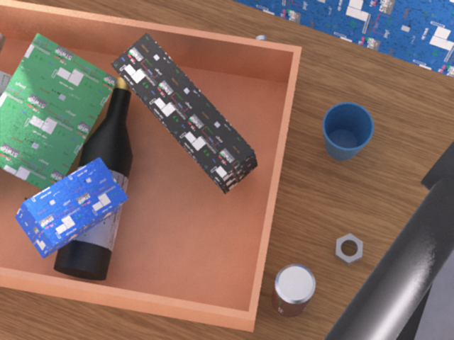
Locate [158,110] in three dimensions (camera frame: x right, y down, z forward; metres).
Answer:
(-0.091, -0.079, 1.186)

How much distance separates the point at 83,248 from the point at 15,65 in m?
0.348

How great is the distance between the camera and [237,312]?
117.7 centimetres

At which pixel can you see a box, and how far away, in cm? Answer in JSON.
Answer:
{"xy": [186, 112], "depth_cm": 118.3}

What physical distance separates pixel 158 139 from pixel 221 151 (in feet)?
0.736

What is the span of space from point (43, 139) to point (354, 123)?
46.0cm

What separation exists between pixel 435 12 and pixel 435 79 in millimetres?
190

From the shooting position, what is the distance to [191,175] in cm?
135.6

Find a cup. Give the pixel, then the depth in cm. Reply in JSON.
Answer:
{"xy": [346, 129], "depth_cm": 137.4}

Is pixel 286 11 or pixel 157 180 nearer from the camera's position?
pixel 157 180

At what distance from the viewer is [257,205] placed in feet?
4.401

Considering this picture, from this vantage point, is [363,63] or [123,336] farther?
[363,63]

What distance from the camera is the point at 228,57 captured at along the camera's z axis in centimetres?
134.8

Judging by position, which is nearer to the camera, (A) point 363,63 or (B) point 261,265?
(B) point 261,265

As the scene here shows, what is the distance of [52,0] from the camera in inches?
57.10

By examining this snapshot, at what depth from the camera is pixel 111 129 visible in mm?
1312

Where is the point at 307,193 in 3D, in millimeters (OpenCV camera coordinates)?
(121, 35, 1349)

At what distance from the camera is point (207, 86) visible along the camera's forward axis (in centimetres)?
139.9

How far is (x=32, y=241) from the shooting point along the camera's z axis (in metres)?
1.214
